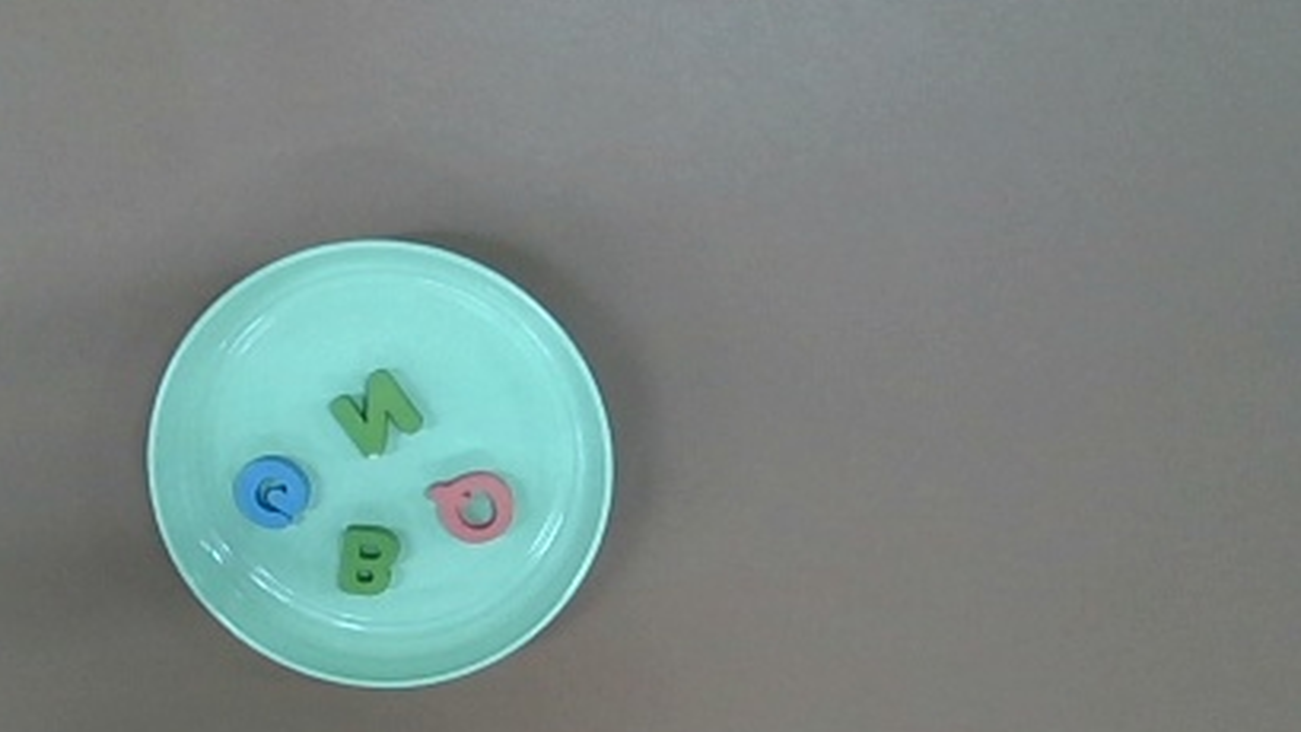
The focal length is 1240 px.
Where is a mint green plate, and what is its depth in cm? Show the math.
Pixel: (294, 338)
Opposite edges: (151, 464), (612, 464)
Span in the image = 612 - 151 = 461 px
Real span ≈ 19.7 cm
Depth = focal length * real span / span in the image = 1240 * 19.7 / 461 = 53.0 cm
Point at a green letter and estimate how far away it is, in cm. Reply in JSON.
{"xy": [367, 421], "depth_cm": 53.9}
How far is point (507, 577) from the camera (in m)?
0.557
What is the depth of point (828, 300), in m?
0.530
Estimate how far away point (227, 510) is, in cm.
54.9
